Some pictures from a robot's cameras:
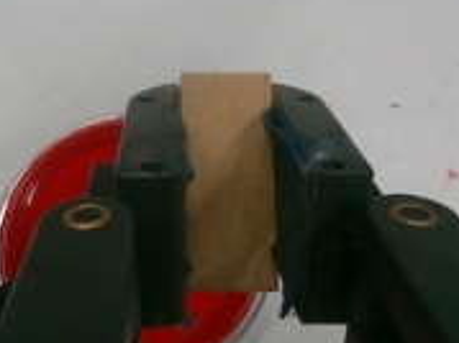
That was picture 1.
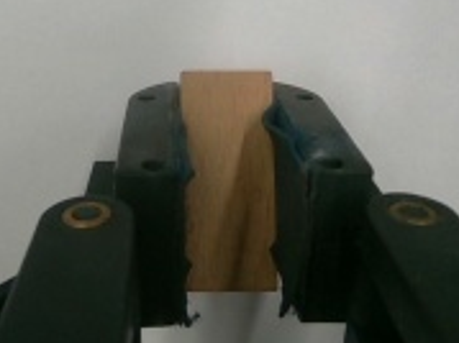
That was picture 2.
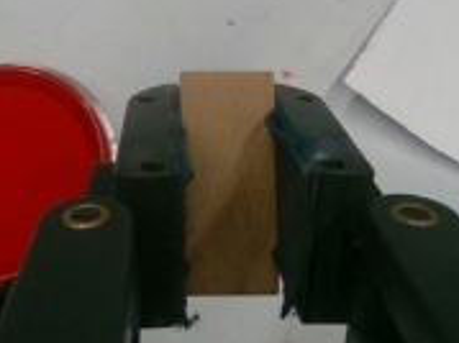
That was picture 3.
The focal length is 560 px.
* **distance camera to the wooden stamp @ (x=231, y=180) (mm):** 103
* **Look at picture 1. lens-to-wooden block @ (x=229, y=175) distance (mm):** 103
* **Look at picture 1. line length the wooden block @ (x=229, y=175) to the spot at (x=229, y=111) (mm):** 12
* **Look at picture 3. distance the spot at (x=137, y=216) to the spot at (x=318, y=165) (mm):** 29
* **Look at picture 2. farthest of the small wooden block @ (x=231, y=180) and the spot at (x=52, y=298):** small wooden block @ (x=231, y=180)
